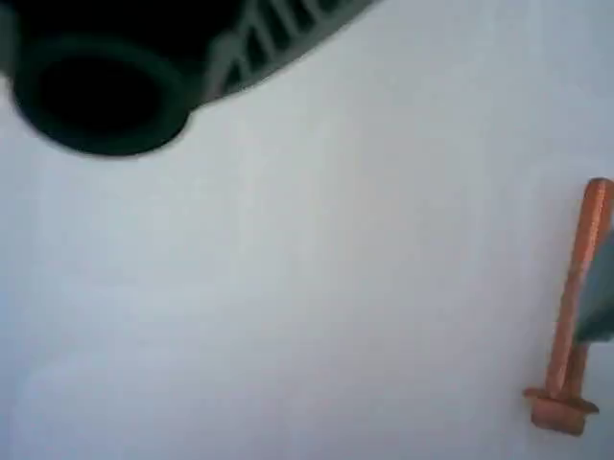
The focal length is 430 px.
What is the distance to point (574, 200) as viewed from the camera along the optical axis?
0.253 meters

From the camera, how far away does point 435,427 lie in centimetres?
27.0

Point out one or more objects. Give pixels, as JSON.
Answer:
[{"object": "dark sleeve", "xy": [100, 141]}]

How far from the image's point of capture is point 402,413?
0.272 m

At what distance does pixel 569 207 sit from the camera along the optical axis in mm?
253

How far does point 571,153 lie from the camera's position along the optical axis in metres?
0.251

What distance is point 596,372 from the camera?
0.256 meters

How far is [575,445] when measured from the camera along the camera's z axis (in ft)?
0.852

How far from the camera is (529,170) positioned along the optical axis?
254mm
